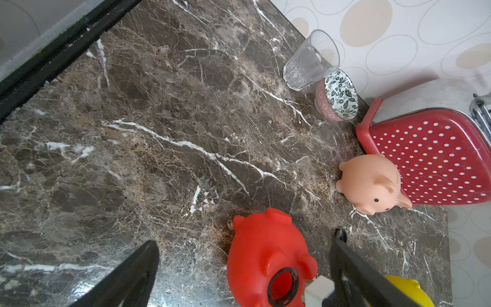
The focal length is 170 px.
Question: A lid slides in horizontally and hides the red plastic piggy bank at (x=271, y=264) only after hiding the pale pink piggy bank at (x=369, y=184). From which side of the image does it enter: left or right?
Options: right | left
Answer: right

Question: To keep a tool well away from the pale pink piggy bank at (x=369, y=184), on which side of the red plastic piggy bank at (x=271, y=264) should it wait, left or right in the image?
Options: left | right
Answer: left

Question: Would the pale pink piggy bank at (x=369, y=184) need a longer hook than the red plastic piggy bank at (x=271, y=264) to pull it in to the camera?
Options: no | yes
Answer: yes

